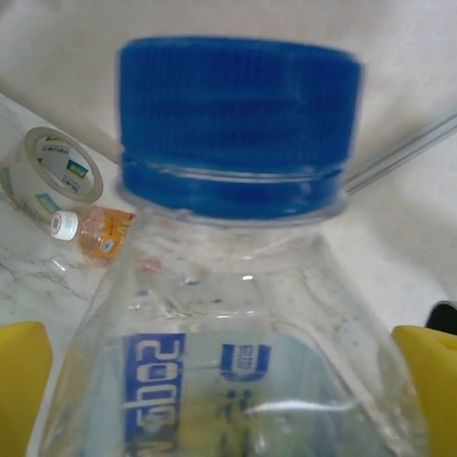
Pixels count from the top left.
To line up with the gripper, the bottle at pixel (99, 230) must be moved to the right in this image.
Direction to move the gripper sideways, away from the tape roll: right.
